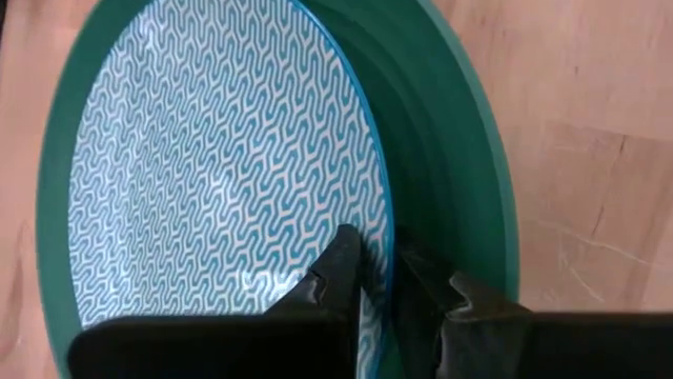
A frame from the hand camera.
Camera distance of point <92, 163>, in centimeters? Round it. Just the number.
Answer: 19
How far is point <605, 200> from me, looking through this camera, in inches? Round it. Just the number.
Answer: 5
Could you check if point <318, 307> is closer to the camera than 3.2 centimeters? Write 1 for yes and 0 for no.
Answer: 0
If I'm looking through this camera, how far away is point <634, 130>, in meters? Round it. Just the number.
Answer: 0.13
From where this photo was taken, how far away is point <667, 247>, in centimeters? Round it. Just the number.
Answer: 13
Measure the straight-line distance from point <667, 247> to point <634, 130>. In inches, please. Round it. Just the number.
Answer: 2
